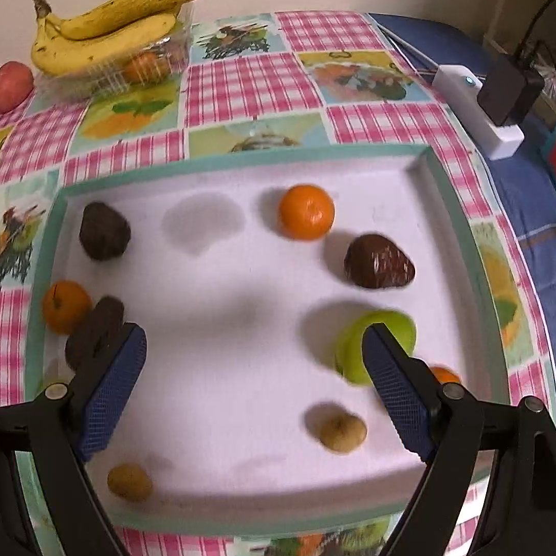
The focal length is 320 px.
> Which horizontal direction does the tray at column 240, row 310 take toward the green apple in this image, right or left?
right
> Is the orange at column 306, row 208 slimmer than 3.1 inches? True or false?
true
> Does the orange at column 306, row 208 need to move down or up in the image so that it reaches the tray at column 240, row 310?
down
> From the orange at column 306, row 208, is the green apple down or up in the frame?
down
